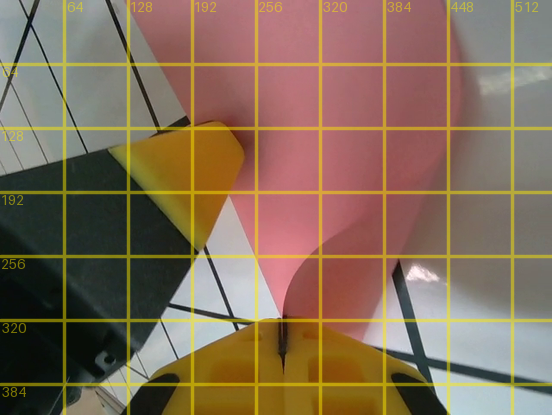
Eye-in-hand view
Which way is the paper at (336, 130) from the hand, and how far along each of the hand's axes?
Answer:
1.5 cm right, 4.9 cm up and 3.1 cm forward, relative to the hand.
